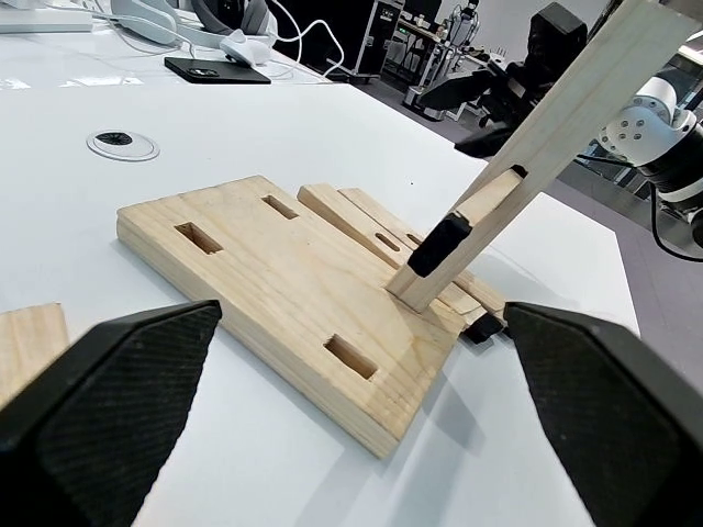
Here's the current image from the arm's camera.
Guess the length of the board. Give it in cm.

23.2 cm.

